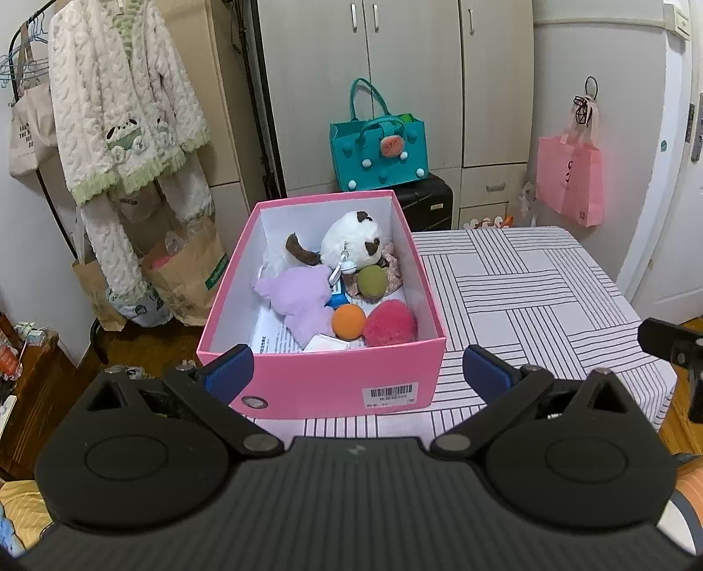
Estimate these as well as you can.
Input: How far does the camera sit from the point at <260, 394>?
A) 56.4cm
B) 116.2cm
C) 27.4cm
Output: C
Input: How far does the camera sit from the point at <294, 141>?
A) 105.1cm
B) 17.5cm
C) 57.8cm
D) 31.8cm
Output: A
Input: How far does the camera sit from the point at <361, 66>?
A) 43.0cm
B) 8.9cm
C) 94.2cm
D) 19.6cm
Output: C
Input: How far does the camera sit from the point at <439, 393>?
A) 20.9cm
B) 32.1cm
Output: B
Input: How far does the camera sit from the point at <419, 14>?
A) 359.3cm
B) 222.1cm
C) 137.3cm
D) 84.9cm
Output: D
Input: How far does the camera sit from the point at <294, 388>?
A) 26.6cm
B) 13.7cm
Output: A
